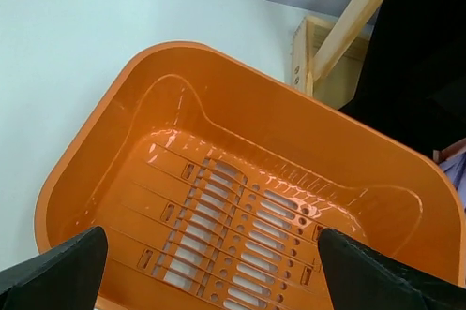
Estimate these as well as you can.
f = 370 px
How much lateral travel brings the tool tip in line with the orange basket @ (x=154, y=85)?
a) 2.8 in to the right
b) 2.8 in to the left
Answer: b
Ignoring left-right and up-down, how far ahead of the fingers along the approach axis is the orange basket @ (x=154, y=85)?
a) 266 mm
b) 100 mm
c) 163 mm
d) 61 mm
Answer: a
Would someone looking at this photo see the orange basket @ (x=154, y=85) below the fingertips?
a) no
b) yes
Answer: a
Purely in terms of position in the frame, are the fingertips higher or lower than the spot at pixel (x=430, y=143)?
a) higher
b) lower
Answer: b
